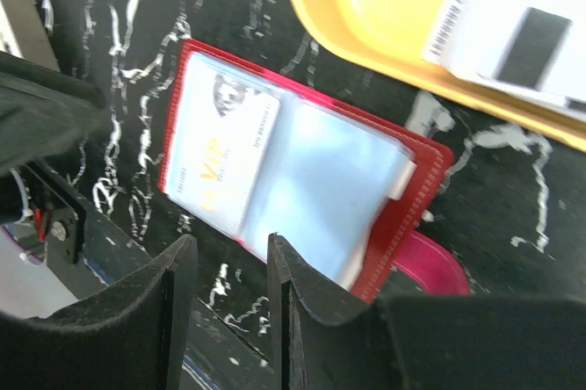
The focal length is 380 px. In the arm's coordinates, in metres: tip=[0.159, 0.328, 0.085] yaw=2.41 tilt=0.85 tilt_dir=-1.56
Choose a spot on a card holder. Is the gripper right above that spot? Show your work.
Card holder: pixel (285, 163)
Where the gripper would land: (303, 205)
Gap right in the image ≈ -0.012 m
Gap up in the image ≈ 0.020 m
Image right, in the arm's axes = (cos(yaw), sin(yaw)) = (cos(2.41), sin(2.41)) = (-0.744, 0.668)
Image up, in the arm's axes = (-sin(yaw), cos(yaw)) = (-0.668, -0.744)
Move = gap right * image right + gap up * image up = -0.012 * (-0.744, 0.668) + 0.020 * (-0.668, -0.744) = (-0.004, -0.023) m
New position = tip + move = (0.159, 0.328) + (-0.004, -0.023) = (0.155, 0.305) m
Distance to move = sqrt((-0.004)^2 + (-0.023)^2) = 0.023 m
Lined up (within 0.02 m)? 0.023 >= 0.02, so no
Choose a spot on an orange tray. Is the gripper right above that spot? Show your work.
Orange tray: pixel (371, 26)
Where the gripper would land: (303, 205)
Gap right in the image ≈ 0.026 m
Gap up in the image ≈ 0.083 m
Image right, in the arm's axes = (cos(yaw), sin(yaw)) = (cos(2.41), sin(2.41)) = (-0.744, 0.668)
Image up, in the arm's axes = (-sin(yaw), cos(yaw)) = (-0.668, -0.744)
Move = gap right * image right + gap up * image up = 0.026 * (-0.744, 0.668) + 0.083 * (-0.668, -0.744) = (-0.075, -0.044) m
New position = tip + move = (0.159, 0.328) + (-0.075, -0.044) = (0.084, 0.284) m
Distance to move = sqrt((-0.075)^2 + (-0.044)^2) = 0.087 m
Lined up (within 0.02 m)? 0.087 >= 0.02, so no
